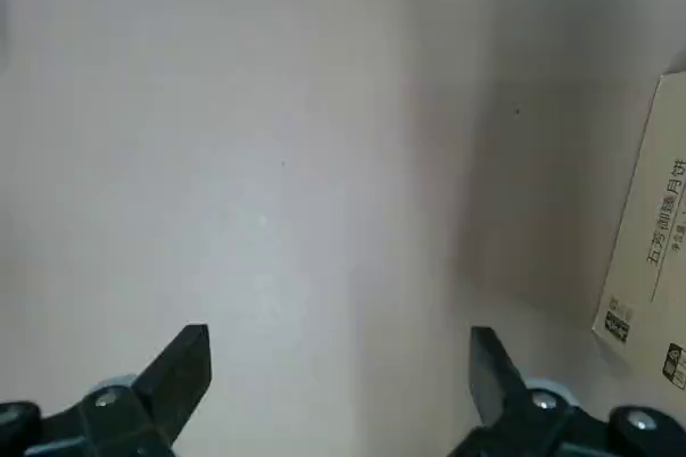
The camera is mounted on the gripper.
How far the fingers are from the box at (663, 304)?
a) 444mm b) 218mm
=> a) 444mm
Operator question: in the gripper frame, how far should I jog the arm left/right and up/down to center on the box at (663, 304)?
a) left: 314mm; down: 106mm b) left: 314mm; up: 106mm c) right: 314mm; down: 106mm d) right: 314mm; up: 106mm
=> c) right: 314mm; down: 106mm
